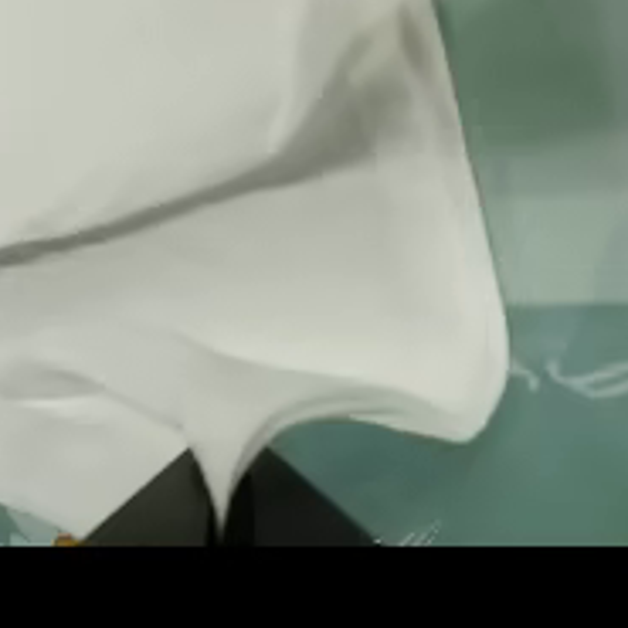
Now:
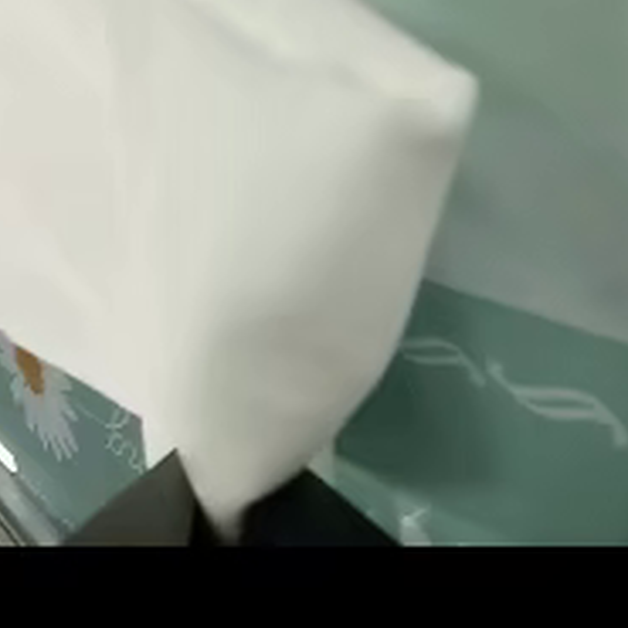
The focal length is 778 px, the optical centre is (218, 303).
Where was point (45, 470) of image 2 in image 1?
out of view
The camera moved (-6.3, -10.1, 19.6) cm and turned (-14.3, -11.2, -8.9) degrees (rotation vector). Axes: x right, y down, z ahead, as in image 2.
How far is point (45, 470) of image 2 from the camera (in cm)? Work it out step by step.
Match in image 1: out of view, so can't triangulate
Depth by eye ≈ 51.3 cm
